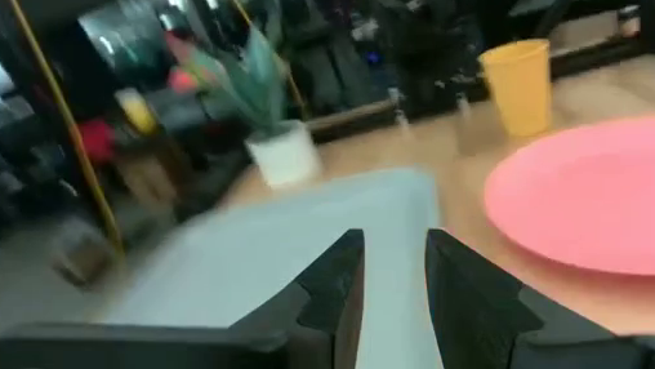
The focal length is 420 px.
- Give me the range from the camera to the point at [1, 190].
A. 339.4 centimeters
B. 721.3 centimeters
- A
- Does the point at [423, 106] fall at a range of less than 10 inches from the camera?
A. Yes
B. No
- B
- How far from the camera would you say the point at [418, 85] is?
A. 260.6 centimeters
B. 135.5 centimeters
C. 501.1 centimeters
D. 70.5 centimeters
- D
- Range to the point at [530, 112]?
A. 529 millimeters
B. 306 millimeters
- A
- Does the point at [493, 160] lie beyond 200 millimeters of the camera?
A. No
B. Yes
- B
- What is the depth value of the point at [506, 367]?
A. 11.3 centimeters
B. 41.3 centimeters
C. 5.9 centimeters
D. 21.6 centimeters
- C
